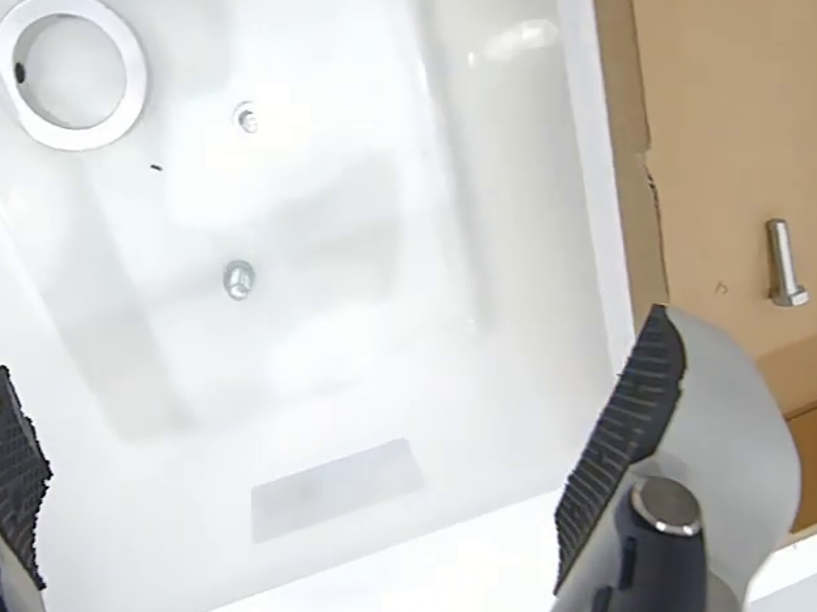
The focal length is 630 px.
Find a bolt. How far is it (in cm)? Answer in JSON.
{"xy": [788, 296], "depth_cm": 28.1}
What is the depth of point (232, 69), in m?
0.226
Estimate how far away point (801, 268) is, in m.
0.290
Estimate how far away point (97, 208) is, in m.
0.238
